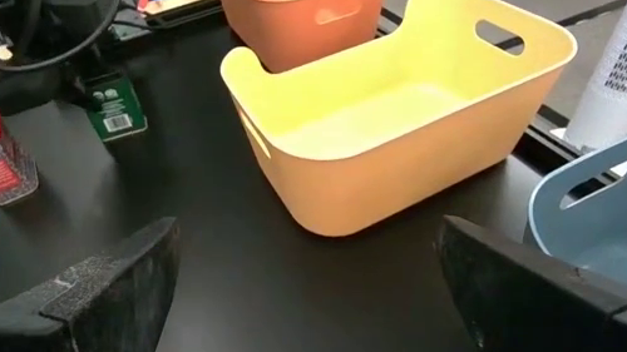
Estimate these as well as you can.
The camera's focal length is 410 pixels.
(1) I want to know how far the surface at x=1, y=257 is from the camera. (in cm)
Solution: About 36.7 centimeters.
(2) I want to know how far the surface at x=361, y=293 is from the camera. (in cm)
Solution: About 32.8 centimeters.
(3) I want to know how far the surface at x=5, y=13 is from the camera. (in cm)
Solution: About 33.0 centimeters.
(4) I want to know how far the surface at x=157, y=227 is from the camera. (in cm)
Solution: About 9.5 centimeters.
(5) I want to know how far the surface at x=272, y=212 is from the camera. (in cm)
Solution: About 38.9 centimeters.
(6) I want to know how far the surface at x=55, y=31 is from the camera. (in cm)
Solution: About 36.2 centimeters.
